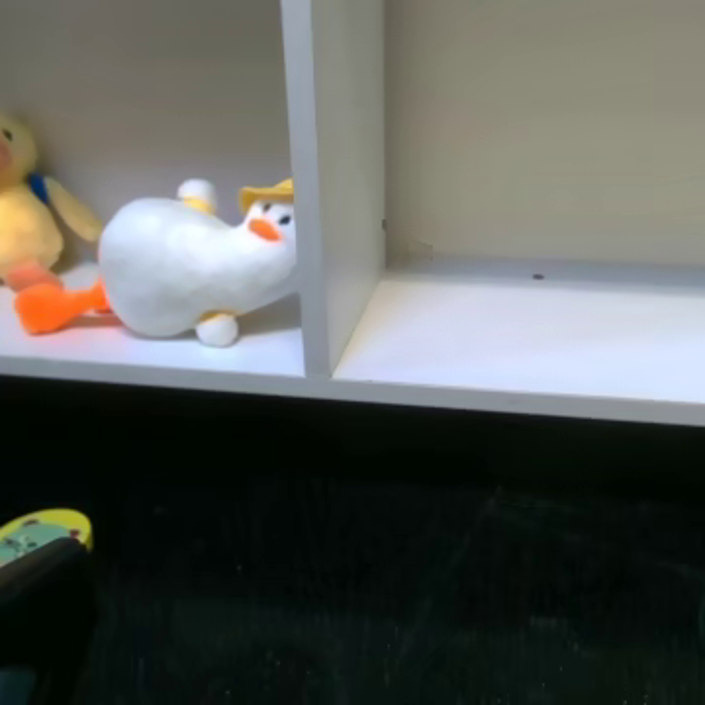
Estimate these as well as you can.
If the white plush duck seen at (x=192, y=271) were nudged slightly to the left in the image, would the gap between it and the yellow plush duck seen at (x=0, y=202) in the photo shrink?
yes
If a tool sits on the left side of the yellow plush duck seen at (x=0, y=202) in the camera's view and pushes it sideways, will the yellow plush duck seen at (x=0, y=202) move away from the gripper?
no
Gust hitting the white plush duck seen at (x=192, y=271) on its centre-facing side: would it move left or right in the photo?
left
